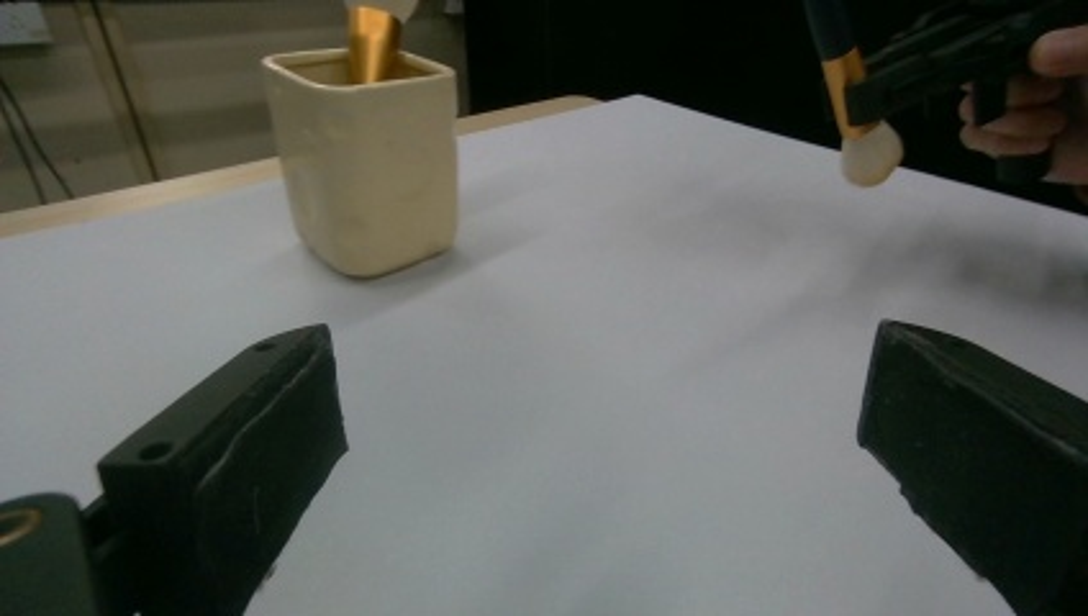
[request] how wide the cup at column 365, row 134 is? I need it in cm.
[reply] 9.5 cm
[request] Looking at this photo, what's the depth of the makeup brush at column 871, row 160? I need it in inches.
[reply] 11.9 in
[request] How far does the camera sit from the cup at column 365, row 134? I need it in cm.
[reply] 27.0 cm
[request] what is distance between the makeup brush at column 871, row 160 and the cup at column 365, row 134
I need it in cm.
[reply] 26.7 cm
